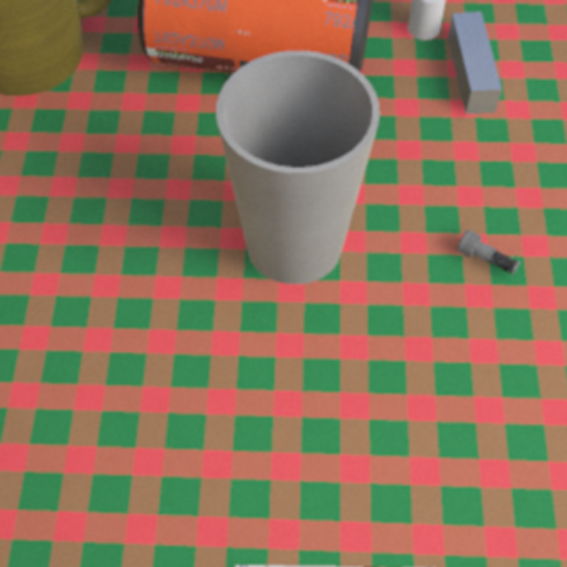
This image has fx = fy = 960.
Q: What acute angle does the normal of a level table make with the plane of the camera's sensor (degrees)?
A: 58°
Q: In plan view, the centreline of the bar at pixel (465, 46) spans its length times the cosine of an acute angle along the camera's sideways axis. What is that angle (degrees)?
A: 86°
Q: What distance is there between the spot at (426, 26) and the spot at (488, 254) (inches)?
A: 6.3 inches
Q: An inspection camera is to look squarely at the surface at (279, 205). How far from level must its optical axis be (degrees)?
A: 6°
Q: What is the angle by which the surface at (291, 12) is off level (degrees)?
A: 41°
